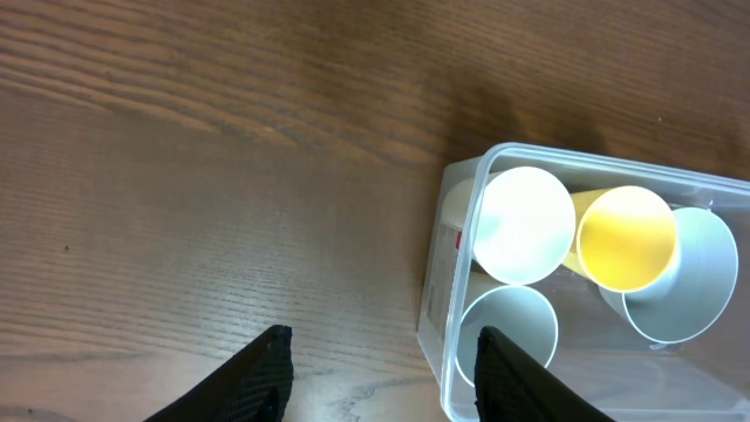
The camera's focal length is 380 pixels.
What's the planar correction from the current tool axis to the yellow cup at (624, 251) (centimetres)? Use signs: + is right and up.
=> [18.7, -8.2]
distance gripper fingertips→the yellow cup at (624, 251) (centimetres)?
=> 26.9
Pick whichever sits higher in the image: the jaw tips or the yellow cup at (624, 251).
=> the yellow cup at (624, 251)
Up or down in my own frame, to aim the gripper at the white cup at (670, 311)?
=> down
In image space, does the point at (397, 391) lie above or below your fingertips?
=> below
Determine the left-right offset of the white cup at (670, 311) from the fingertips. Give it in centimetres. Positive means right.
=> 27.3
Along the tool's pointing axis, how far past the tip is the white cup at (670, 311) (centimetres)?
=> 20.5
